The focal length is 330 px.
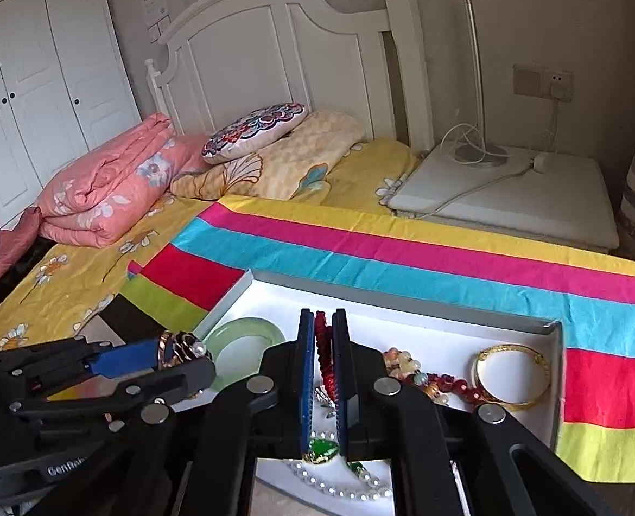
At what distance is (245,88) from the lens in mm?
1245

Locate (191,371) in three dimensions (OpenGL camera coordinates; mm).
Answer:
(-64, -58, -156)

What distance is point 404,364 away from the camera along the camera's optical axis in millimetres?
226

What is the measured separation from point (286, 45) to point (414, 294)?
107.2 centimetres

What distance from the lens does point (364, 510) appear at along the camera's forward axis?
0.533 ft

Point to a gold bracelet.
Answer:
[511, 376]

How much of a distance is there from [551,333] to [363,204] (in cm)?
61.1

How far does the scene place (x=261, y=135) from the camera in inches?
36.37

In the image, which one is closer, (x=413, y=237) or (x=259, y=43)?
(x=413, y=237)

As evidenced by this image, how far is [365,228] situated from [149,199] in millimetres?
928

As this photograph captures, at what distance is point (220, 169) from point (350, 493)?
0.966 metres

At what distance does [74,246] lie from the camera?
101.8 cm

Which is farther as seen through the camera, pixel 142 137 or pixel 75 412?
pixel 142 137

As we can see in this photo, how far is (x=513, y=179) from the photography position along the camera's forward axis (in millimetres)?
680

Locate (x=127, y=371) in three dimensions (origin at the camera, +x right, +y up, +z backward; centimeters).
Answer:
(-11.4, -7.0, -17.0)

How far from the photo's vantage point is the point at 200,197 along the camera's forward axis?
40.07 inches

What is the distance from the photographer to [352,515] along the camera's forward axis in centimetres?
16.1

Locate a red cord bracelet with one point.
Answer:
[327,357]

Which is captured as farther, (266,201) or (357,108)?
(357,108)
